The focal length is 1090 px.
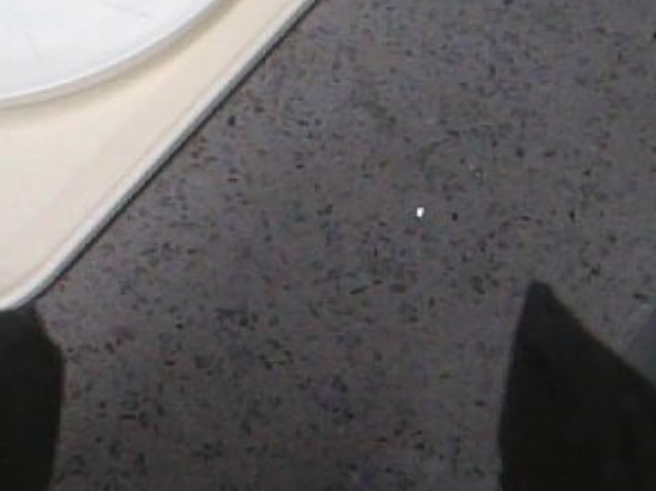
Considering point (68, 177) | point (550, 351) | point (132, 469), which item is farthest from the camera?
point (68, 177)

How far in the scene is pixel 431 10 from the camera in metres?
0.29

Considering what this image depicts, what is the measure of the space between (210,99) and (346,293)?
2.38 inches

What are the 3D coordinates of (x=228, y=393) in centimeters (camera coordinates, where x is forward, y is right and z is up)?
(26.0, -2.3, -3.5)

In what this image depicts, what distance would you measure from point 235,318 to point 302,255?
0.074 feet

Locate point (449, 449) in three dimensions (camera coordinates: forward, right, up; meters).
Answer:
(0.257, 0.027, -0.046)

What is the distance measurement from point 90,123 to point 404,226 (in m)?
0.09

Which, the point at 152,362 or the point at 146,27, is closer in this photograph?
the point at 152,362

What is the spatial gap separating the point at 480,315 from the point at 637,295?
0.124 ft

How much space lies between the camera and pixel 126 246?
27.2 cm

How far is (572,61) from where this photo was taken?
289 millimetres

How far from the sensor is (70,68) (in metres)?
0.28

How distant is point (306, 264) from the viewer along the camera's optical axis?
271 millimetres

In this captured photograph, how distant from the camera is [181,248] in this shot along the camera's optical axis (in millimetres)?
272

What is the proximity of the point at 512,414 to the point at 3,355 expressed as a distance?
0.05m

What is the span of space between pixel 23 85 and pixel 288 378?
0.10 metres

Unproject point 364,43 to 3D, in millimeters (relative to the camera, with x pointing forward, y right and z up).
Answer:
(291, 10, 54)

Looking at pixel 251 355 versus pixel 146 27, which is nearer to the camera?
pixel 251 355

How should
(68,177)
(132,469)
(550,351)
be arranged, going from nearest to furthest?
(550,351)
(132,469)
(68,177)

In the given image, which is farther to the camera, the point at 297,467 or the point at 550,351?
the point at 297,467

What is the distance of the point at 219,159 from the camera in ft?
0.92

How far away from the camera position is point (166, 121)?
0.921ft

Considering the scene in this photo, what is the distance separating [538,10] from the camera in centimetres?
29.4
